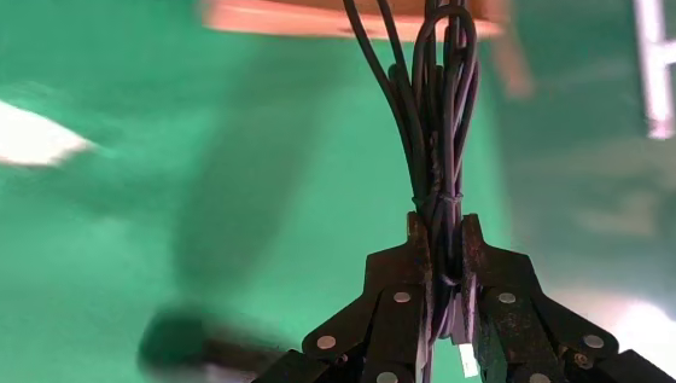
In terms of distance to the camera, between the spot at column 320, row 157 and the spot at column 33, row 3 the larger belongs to the spot at column 320, row 157.
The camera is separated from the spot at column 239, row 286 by 34 cm.
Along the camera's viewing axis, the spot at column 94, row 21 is 31 cm out.
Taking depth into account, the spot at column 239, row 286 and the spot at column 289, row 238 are 4 cm apart.
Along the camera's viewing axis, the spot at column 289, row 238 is 35 cm out.
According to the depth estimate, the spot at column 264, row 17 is 31 cm from the camera.
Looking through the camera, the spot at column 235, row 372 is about 34 cm away.
